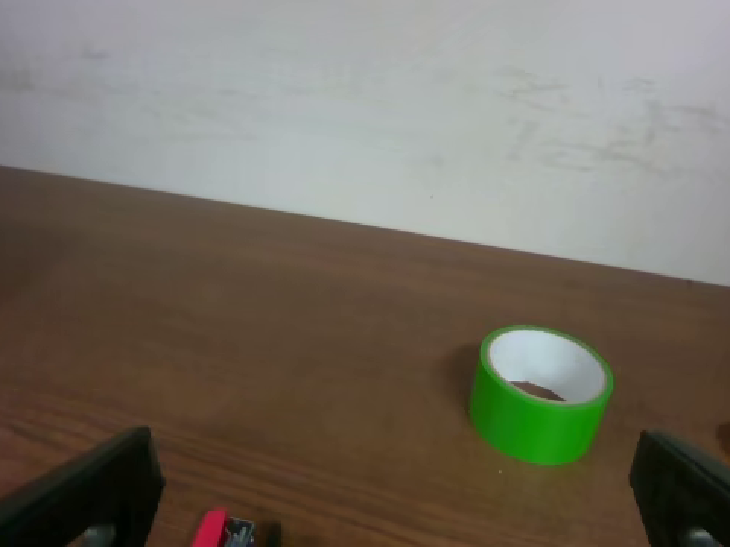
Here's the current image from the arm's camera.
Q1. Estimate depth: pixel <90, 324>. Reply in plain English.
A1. In this image, the depth of pixel <90, 324> is roughly 43.0 centimeters.

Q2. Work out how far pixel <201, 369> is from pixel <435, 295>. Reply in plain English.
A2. A string stretched from pixel <201, 369> to pixel <435, 295> would measure 23.6 centimeters.

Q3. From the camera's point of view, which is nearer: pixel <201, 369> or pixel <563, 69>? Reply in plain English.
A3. Out of pixel <201, 369> and pixel <563, 69>, closest to the camera is pixel <201, 369>.

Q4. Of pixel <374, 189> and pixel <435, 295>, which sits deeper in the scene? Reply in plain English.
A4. For pixel <374, 189> versus pixel <435, 295>, the deeper object is pixel <374, 189>.

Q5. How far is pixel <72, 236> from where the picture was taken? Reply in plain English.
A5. The camera is separated from pixel <72, 236> by 57.6 centimeters.

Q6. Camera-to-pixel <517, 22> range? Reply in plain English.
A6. Measured from the camera, pixel <517, 22> is 51.1 centimeters away.

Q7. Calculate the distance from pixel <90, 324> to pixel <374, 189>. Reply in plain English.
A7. A straight line from pixel <90, 324> to pixel <374, 189> would be 35.2 centimeters long.

